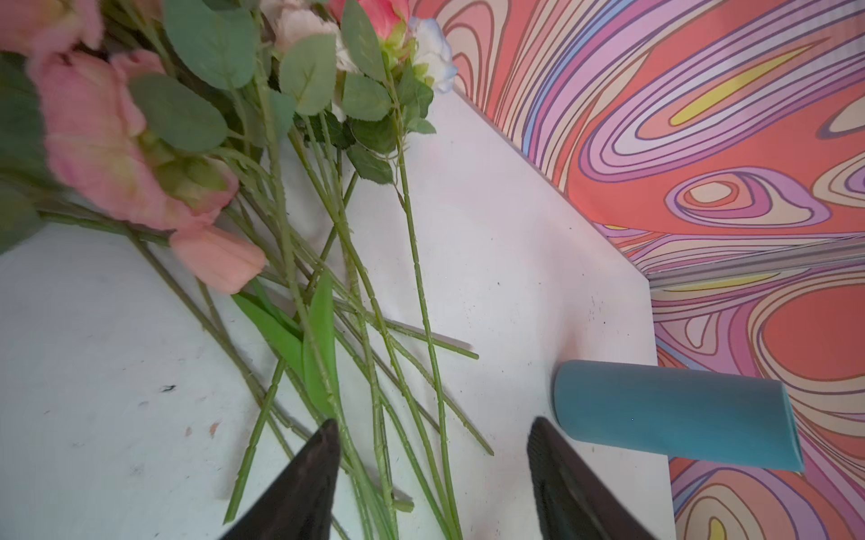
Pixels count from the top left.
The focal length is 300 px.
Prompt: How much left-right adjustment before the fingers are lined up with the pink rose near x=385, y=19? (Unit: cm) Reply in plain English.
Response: The lateral shift required before the jaws line up with the pink rose near x=385, y=19 is 4.1 cm left.

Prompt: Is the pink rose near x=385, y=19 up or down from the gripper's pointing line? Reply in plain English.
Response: In the gripper's own frame, pointing straight at the pink rose near x=385, y=19 requires the gripper to move up.

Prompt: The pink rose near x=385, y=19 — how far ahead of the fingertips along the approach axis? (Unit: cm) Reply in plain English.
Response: Counting only the direction the gripper points, the pink rose near x=385, y=19 is ahead of the jaw tips by 25.8 cm.

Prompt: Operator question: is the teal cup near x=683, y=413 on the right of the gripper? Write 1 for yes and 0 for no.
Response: 1

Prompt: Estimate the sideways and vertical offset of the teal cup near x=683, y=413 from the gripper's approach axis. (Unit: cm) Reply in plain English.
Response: Aligning the claw with the teal cup near x=683, y=413 in the gripper's frame takes 25.5 cm right and 17.8 cm down.

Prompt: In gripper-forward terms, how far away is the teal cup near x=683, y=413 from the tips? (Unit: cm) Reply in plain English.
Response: The approach-axis offset between the TCP and the teal cup near x=683, y=413 is 14.9 cm.

